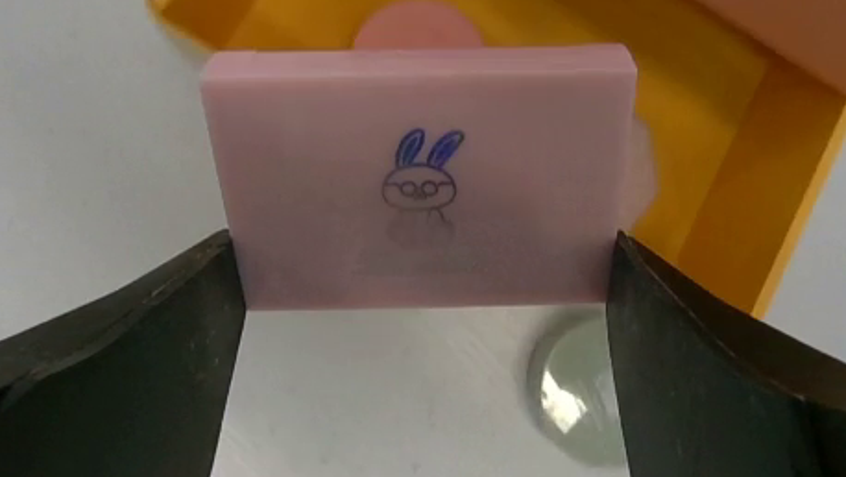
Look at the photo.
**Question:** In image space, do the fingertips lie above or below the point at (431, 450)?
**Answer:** above

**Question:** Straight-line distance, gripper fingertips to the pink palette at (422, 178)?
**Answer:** 23 millimeters

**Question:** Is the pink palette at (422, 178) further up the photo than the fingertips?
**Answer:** yes

